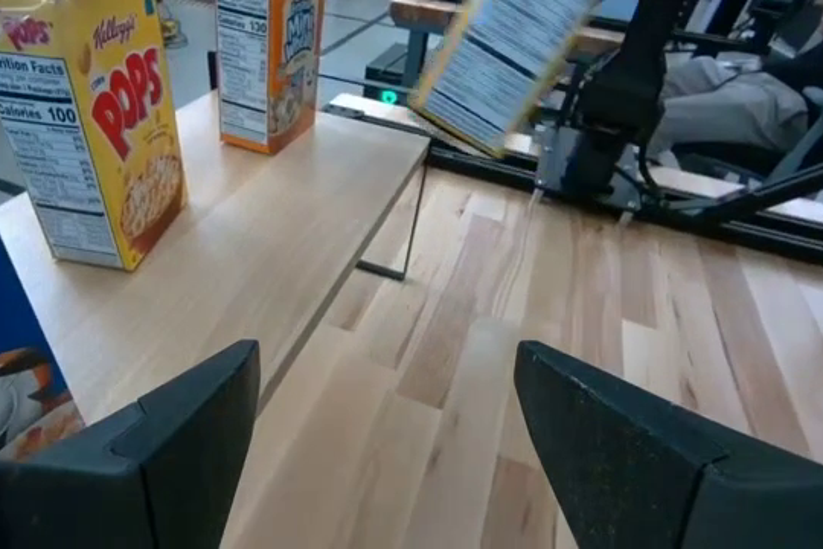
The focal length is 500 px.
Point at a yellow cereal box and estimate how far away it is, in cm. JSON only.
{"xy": [69, 58], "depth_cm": 17.6}
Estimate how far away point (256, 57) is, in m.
0.303
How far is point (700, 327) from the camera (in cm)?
46.7
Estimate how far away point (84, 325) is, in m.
0.213
